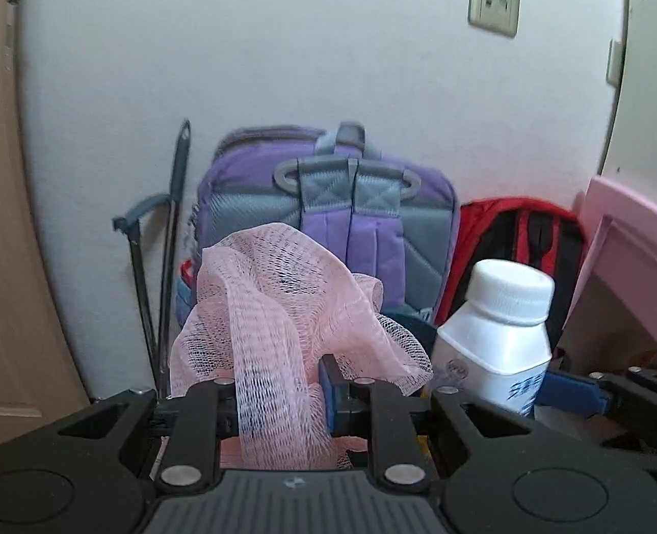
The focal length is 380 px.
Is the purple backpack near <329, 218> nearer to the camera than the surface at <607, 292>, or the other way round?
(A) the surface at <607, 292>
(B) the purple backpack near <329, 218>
(B) the purple backpack near <329, 218>
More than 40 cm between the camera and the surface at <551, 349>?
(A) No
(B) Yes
(B) Yes
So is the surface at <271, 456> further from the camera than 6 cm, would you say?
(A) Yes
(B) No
(A) Yes
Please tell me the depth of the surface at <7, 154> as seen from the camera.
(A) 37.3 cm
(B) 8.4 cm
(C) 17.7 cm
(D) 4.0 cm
(A) 37.3 cm
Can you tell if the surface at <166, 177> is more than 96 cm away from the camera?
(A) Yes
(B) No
(B) No
